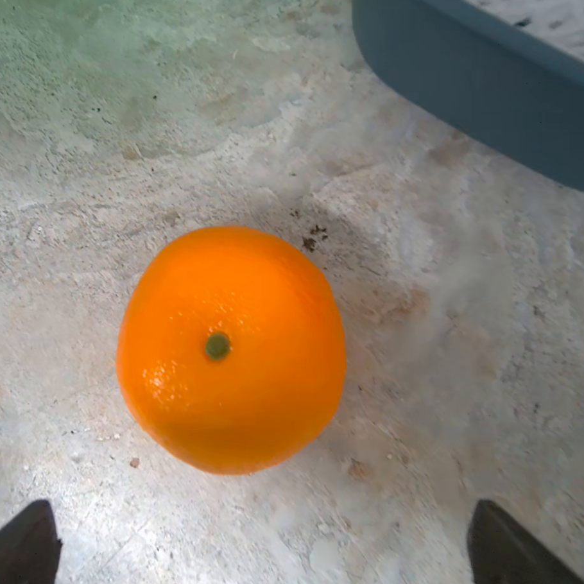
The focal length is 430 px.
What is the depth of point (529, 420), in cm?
16.1
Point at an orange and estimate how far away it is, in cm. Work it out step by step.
Position in the image: (230, 344)
Edges: (125, 312), (343, 390)
Size in the image = √((343 − 125)² + (390 − 312)²) = 232 px
Actual size ≈ 7.1 cm
Depth = focal length × actual size / size in the image = 430 × 7.1 / 232 = 13.2 cm
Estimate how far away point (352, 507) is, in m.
0.165
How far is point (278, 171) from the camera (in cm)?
18.9
